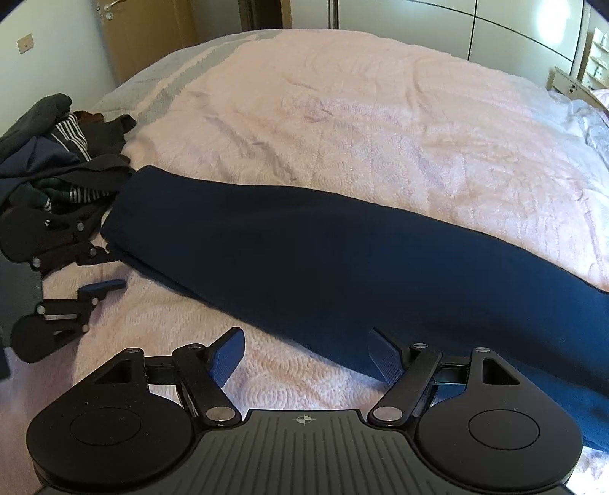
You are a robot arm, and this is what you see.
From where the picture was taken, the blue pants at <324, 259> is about 22.5 cm away.
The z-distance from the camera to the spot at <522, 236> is 24.6 cm.
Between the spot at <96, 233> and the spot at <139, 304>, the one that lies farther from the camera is the spot at <96, 233>.
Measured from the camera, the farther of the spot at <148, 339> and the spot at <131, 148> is the spot at <131, 148>.
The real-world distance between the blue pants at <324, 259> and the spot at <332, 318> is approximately 4.9 cm.
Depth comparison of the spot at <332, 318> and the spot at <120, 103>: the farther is the spot at <120, 103>.
